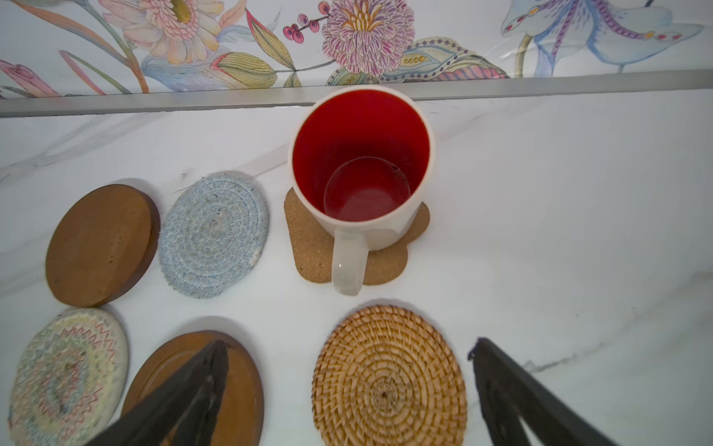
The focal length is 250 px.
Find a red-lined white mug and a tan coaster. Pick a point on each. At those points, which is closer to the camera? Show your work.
Red-lined white mug: pixel (360, 158), depth ≈ 21.7 cm
Tan coaster: pixel (387, 381), depth ≈ 17.4 cm
Compare the depths: 17.4 < 21.7
Closer: tan coaster
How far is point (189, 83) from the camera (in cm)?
31.0
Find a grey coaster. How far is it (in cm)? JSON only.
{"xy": [214, 231], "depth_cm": 22.5}
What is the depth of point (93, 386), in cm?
19.6
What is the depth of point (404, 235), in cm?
20.3
